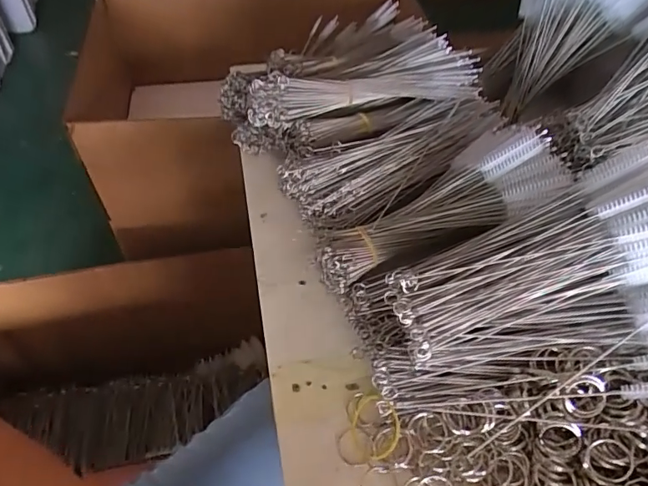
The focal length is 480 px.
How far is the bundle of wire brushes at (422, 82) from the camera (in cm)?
46.9
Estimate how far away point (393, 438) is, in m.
0.324
